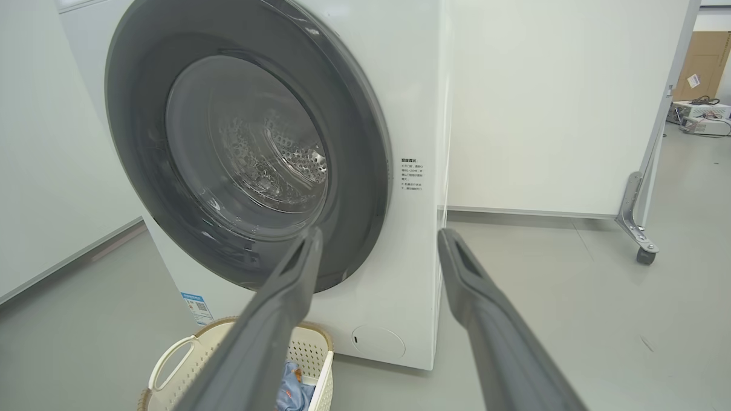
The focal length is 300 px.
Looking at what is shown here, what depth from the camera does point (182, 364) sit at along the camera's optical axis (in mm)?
516

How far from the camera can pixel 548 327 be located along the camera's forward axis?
66.7cm

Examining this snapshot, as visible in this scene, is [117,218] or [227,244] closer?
[227,244]

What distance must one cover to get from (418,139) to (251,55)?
0.748 ft

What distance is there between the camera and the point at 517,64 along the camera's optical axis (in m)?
0.808

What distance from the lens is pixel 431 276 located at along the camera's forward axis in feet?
1.500

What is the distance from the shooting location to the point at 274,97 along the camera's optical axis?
16.19 inches

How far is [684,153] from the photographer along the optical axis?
1581 mm

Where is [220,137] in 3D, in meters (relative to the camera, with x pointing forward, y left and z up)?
(0.484, 0.237, 0.111)

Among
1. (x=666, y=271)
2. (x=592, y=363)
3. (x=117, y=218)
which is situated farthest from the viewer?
(x=117, y=218)

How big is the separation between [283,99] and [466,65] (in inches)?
24.99

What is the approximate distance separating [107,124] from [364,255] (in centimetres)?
48.1

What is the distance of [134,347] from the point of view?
69.7cm

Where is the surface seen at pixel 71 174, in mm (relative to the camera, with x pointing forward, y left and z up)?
(928, 953, 101)

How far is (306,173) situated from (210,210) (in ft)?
0.673

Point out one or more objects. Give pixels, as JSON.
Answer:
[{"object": "cardboard box", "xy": [704, 63]}]

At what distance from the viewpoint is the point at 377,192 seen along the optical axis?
15.01 inches

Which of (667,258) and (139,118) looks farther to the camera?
(667,258)
